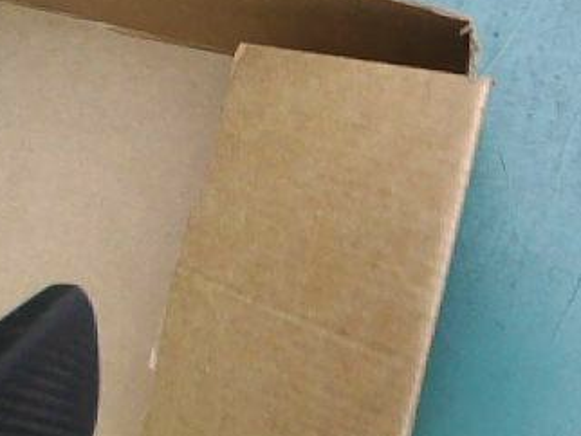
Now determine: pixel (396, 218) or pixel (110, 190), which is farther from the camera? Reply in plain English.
For pixel (396, 218) versus pixel (110, 190), the deeper object is pixel (110, 190).
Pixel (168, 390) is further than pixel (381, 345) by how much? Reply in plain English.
The extra depth of pixel (168, 390) over pixel (381, 345) is 5.7cm.
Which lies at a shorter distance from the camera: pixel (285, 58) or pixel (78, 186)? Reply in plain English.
Looking at pixel (285, 58) and pixel (78, 186), what sits nearer the lens is pixel (285, 58).
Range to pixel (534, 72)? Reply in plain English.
Pixel (534, 72) has a depth from the camera of 35.9cm.
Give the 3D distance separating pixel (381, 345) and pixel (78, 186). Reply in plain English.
The distance from pixel (381, 345) to pixel (78, 186) is 19.5cm.
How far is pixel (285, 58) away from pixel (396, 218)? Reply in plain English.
Measured in 3D, the distance from pixel (285, 58) to pixel (396, 218) is 6.8cm.
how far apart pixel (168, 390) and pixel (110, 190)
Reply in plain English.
The vector from pixel (168, 390) to pixel (110, 190) has a length of 11.9cm.
